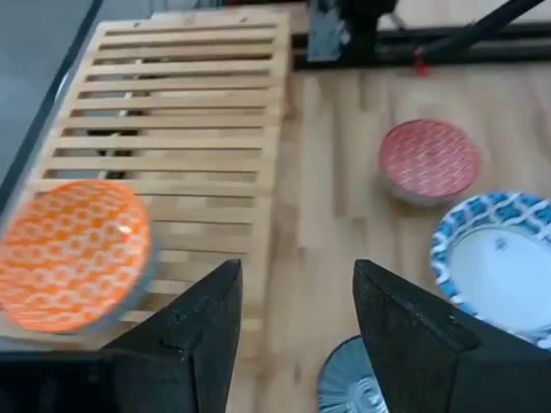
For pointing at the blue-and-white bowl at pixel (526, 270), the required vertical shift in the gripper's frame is down.
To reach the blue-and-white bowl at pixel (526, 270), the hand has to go right.
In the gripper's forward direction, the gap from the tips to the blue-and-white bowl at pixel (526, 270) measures 28.8 centimeters.
